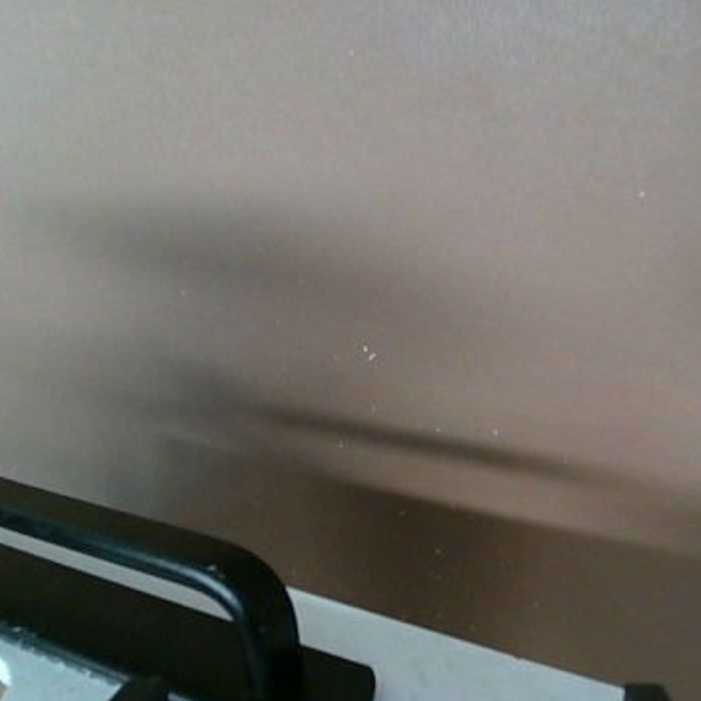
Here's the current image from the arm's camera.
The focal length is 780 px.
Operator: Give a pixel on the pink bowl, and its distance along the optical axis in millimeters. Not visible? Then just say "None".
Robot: None
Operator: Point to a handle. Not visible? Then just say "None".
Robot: (70, 536)
